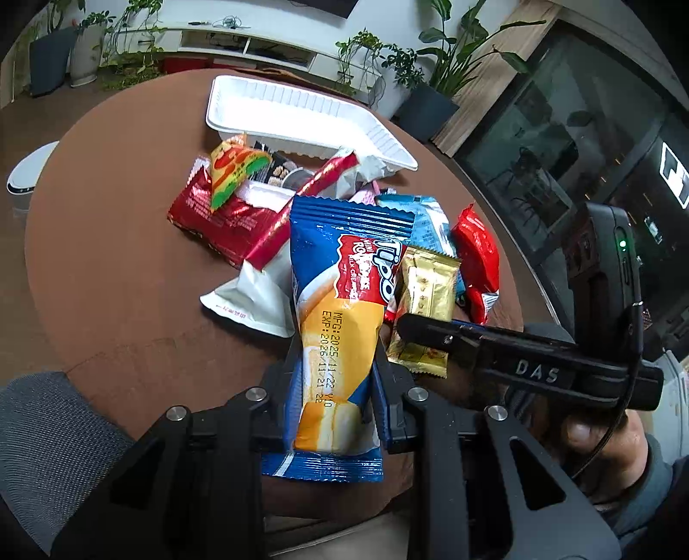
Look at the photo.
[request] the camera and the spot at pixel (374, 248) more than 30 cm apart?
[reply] No
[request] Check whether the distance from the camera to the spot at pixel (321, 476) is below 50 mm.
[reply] No
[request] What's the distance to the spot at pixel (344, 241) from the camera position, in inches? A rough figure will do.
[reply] 4 in
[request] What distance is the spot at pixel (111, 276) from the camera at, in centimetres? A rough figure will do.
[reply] 11 cm
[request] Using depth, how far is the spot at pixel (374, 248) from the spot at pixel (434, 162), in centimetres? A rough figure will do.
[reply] 48 cm
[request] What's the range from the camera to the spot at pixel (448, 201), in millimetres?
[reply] 392 mm
